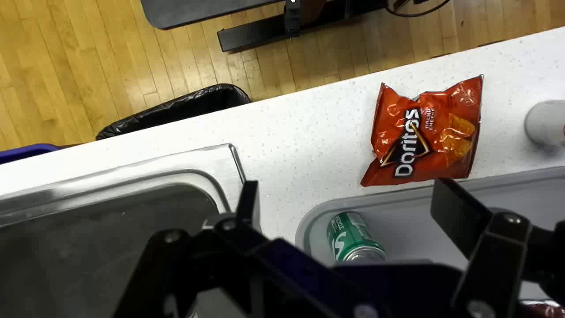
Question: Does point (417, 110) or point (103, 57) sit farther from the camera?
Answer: Point (103, 57)

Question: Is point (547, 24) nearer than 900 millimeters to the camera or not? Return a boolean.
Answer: False

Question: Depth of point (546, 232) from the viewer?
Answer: 118 millimeters

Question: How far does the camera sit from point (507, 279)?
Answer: 83 millimeters

